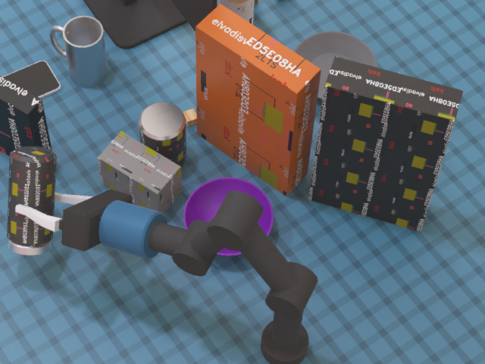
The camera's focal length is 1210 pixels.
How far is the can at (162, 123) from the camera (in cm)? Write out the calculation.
True span ≈ 8.4 cm
Edge pixels: (162, 101), (162, 155)
Apparent span = 155 - 101 = 54 px
Depth = focal length × true span / apparent span = 1210 × 8.4 / 54 = 188.2 cm
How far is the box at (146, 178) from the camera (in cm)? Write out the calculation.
True span ≈ 14.0 cm
Edge pixels: (102, 152), (176, 196)
Apparent span = √((176 - 102)² + (196 - 152)²) = 86 px
Depth = focal length × true span / apparent span = 1210 × 14.0 / 86 = 197.0 cm
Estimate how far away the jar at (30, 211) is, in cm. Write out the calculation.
True span ≈ 16.1 cm
Edge pixels: (29, 255), (33, 147)
Apparent span = √((33 - 29)² + (255 - 147)²) = 108 px
Depth = focal length × true span / apparent span = 1210 × 16.1 / 108 = 180.4 cm
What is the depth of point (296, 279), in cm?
163.8
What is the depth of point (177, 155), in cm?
194.5
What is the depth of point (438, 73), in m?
2.107
